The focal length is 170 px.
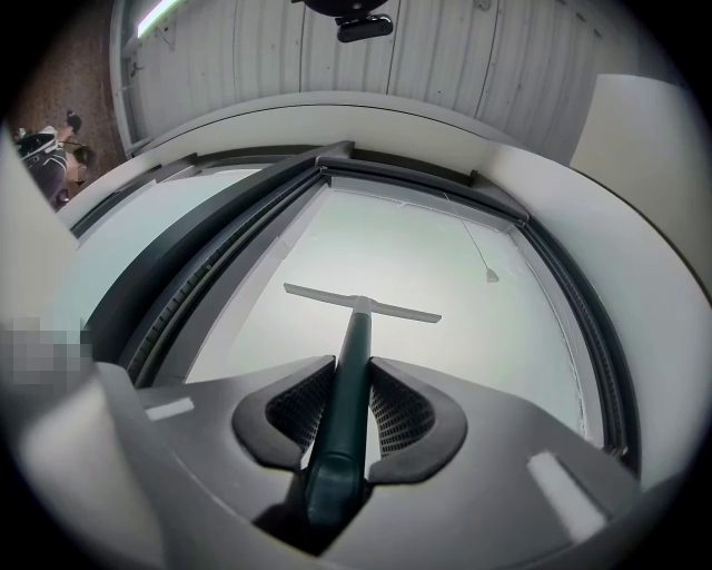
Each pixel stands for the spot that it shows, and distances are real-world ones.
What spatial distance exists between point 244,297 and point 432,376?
0.906ft

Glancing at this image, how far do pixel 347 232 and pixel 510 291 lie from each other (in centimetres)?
41.9

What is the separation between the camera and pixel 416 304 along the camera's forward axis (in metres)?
0.271

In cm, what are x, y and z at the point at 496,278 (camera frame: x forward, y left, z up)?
(33.9, -34.7, 0.1)

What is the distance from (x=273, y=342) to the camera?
0.673 feet

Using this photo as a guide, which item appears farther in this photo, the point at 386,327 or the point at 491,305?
the point at 491,305

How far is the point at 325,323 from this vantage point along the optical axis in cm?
23.3

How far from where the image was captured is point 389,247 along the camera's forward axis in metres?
0.366

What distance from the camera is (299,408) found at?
0.061 meters

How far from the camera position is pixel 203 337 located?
180 mm

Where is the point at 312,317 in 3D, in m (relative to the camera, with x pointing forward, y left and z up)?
(0.236, 0.062, -0.056)

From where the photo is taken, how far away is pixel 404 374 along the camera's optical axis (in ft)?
0.246

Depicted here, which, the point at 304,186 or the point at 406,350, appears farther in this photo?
the point at 304,186

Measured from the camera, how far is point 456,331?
242mm

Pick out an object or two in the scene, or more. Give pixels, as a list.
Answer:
- white slatted ceiling (445,56)

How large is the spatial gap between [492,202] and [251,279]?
0.721 meters

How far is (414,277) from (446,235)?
0.748 ft

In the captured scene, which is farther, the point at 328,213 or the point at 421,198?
the point at 421,198
